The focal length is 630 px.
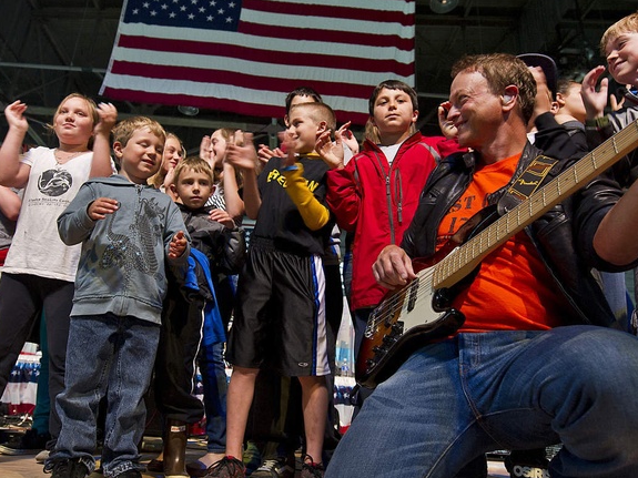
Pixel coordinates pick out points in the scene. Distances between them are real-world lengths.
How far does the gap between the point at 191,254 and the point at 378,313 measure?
147 cm

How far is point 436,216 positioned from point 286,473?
1715 millimetres

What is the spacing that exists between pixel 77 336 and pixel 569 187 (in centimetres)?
197

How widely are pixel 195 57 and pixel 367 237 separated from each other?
476 cm

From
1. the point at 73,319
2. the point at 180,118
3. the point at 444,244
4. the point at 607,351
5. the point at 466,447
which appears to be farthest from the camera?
the point at 180,118

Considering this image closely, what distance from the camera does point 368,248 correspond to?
9.18 feet

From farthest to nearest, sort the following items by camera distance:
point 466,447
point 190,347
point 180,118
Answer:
point 180,118
point 190,347
point 466,447

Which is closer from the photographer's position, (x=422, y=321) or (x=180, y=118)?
(x=422, y=321)

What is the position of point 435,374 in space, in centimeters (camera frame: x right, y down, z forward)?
(31, 36, 169)

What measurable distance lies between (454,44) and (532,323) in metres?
11.4

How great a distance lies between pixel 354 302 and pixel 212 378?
4.10ft

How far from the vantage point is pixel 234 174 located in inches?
156

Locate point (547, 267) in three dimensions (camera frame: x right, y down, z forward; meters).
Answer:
(0.60, 0.08, 1.64)

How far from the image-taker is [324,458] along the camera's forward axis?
11.2ft

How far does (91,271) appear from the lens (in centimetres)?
266

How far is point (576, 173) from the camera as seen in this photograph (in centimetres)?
148

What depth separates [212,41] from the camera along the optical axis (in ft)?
22.6

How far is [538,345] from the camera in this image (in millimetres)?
1521

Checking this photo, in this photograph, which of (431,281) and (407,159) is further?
(407,159)

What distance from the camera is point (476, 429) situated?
63.5 inches

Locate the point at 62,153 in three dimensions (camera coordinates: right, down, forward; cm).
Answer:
(-140, -47, 348)

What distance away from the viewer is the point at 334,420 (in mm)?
3977
